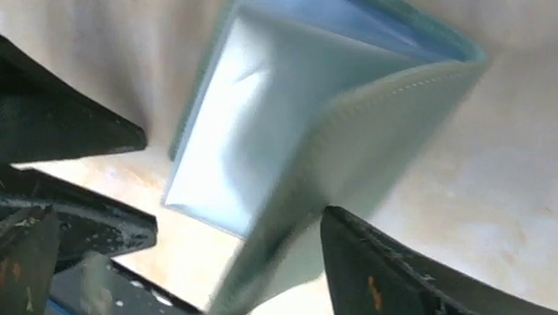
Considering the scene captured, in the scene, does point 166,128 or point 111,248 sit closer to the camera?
point 111,248

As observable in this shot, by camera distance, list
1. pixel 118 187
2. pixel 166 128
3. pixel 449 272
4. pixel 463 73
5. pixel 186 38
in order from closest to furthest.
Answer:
pixel 449 272, pixel 463 73, pixel 186 38, pixel 166 128, pixel 118 187

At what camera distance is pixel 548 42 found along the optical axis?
14.7cm

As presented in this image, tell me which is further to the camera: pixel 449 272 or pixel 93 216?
pixel 93 216

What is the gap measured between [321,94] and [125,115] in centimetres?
11.6

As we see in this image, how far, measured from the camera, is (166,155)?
0.237 meters

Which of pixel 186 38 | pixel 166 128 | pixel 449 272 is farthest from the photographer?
pixel 166 128

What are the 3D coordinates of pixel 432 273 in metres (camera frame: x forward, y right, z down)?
(0.100, 0.027, 0.021)

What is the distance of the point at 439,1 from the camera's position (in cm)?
15.6

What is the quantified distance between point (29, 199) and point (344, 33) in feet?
0.376

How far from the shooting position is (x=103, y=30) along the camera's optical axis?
0.228 metres

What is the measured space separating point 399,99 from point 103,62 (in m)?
0.150

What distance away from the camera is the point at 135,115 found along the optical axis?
237 mm

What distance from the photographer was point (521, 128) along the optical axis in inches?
6.24

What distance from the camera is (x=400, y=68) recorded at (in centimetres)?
15.5

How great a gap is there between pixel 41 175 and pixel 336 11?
11.2cm

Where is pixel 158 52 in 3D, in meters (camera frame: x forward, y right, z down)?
(0.216, -0.051, -0.045)

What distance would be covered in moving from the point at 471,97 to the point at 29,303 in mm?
133

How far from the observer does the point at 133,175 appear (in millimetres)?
255

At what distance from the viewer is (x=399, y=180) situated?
18.2 centimetres

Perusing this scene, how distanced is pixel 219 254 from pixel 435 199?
0.105 metres

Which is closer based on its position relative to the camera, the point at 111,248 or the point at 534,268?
the point at 534,268

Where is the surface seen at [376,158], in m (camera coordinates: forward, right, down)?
(0.159, 0.028, 0.000)
